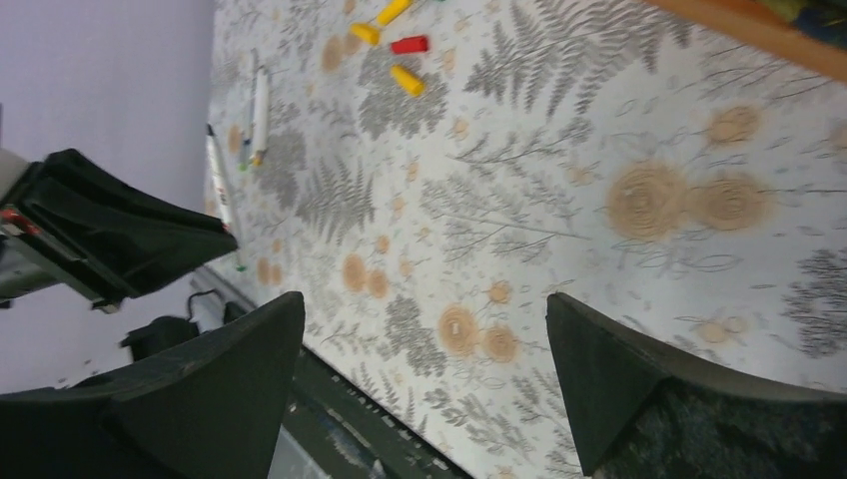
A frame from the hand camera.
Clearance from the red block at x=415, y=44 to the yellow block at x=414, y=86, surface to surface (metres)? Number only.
0.013
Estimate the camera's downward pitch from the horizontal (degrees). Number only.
45
